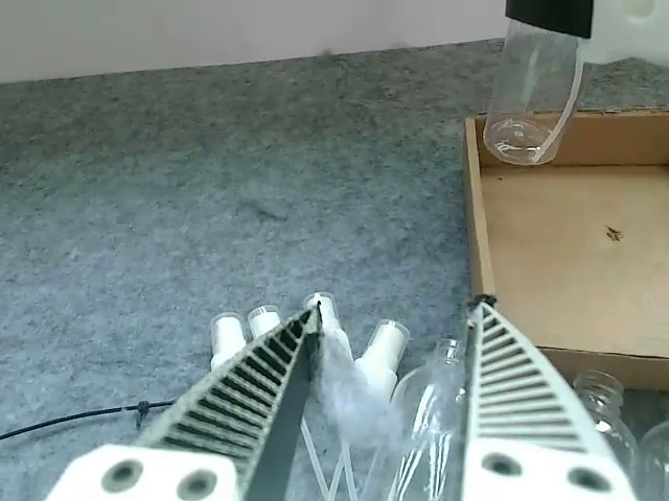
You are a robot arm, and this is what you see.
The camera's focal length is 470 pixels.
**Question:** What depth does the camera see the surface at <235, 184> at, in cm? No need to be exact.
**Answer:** Close to 33cm.

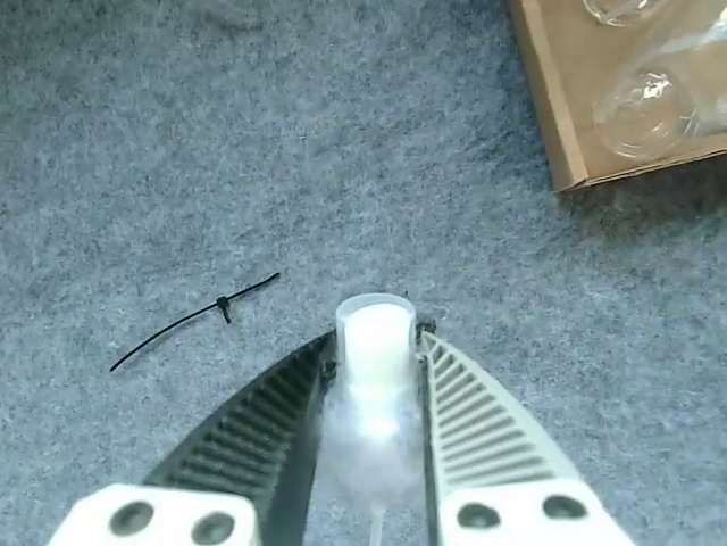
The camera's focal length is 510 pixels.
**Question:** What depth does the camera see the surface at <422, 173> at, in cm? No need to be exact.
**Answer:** Close to 24cm.

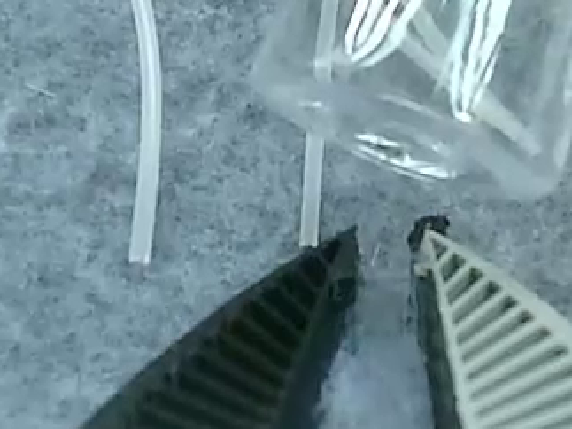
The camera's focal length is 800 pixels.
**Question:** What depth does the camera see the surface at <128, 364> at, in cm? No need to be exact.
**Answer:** Close to 15cm.

